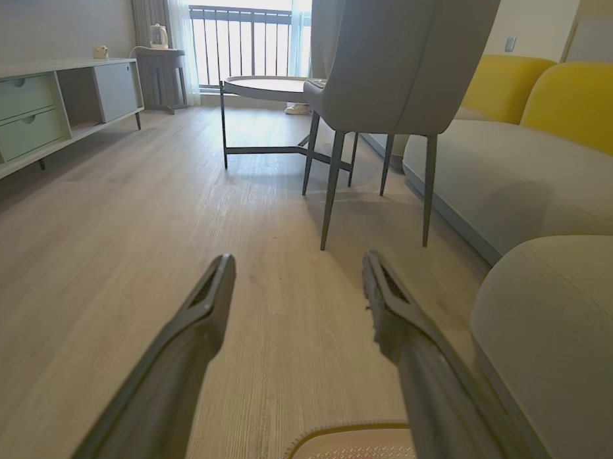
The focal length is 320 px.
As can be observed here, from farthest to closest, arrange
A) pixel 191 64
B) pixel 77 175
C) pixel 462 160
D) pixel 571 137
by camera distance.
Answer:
pixel 191 64, pixel 77 175, pixel 571 137, pixel 462 160

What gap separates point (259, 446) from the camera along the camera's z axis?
1.913 ft

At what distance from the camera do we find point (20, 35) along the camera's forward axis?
183.9cm

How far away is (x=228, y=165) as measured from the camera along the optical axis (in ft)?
6.453

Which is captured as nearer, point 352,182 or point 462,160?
point 462,160

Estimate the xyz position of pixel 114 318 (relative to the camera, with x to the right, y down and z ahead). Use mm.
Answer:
(-503, 234, 845)

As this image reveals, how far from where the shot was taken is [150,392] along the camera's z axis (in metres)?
0.071

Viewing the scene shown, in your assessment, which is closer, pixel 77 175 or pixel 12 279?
pixel 12 279

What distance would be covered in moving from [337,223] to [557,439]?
0.983 m

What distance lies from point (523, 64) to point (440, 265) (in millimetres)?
1545

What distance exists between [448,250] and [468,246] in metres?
0.108

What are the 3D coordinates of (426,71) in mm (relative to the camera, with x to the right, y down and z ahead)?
(333, -439, 873)

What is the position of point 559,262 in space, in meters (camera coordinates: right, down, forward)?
(0.421, 0.055, 0.526)

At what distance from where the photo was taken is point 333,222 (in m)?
1.356

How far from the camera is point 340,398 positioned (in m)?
0.669

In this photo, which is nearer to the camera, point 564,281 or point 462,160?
point 564,281

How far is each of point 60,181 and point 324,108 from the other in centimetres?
146.8

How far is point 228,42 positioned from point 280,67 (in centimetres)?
66.2

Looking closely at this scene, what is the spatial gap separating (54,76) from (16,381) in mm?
1486

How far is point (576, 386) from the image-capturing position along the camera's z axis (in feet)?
1.465

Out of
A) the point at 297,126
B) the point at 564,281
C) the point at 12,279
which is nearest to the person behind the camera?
the point at 564,281

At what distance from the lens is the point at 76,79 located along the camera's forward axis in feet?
6.143

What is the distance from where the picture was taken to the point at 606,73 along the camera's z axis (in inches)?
52.59
